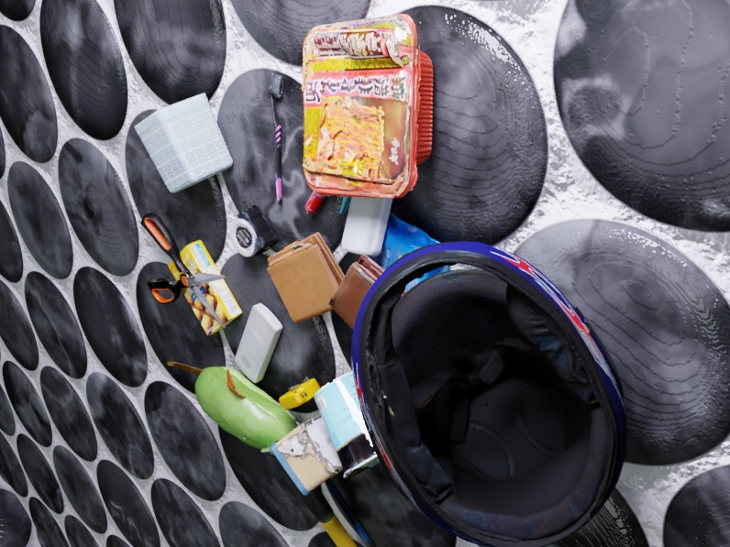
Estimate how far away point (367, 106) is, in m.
0.868
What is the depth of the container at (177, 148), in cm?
120.9
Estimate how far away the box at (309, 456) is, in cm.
120.8
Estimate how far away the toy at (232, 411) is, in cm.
137.7
